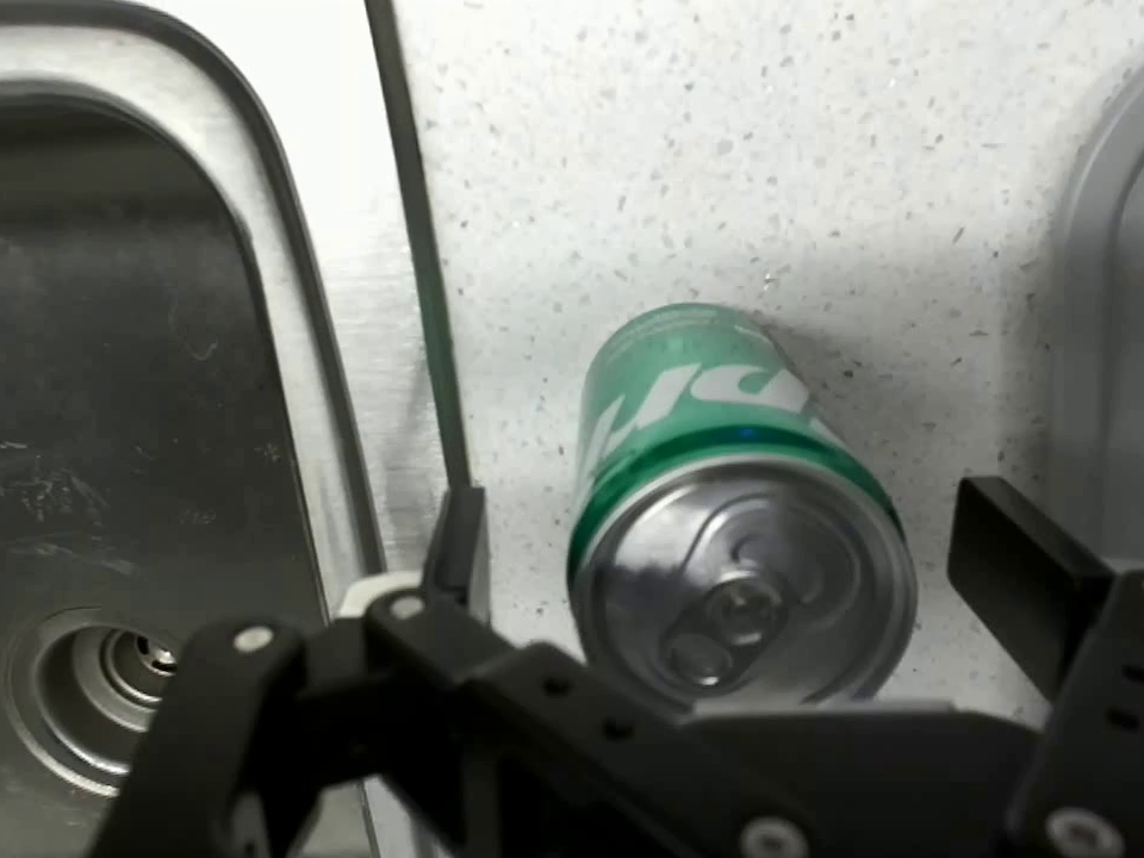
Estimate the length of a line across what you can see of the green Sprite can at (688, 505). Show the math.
True size ≈ 4.9 cm
Edges: (577, 505), (891, 505)
Size in the image = 891 - 577 = 314 px
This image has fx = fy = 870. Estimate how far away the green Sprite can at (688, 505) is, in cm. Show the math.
Distance = focal length * true size / size in the image = 870 * 4.9 / 314 = 13.6 cm
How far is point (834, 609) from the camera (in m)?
0.14
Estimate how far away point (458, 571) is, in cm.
12.7
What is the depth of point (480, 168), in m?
0.22
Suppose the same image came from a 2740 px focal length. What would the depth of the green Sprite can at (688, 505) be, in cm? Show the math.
Distance = focal length * true size / size in the image = 2740 * 4.9 / 314 = 42.8 cm
